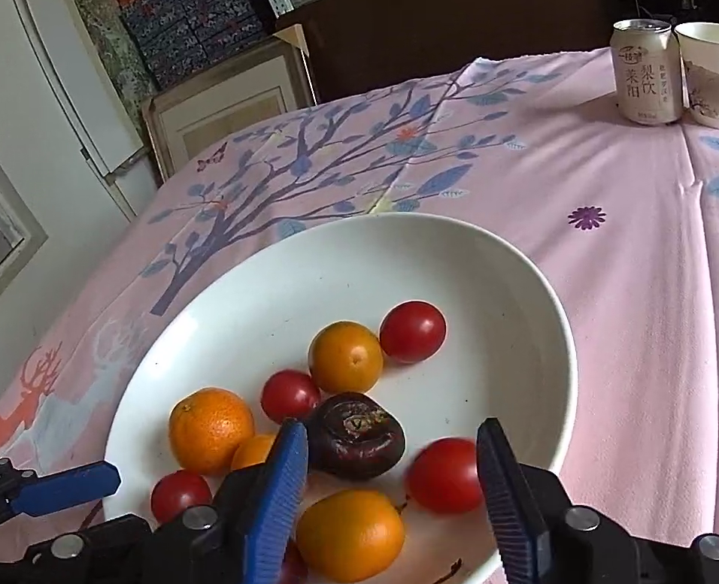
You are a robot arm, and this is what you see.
What's the depth of the drink can @ (647,73) in this frame (millimetres)? Roughly is fine. -> Approx. 303mm.
depth from camera for the red tomato @ (445,475)
I need it in millimetres. Roughly is fine. -> Approx. 160mm.
Which has the larger distance to the camera, point (544,107) or point (491,319)? -> Point (544,107).
Work out whether point (348,75) or point (391,388) is the more distant one. -> Point (348,75).
Relative to the camera, is point (35,125) nearer than point (408,552)? -> No.
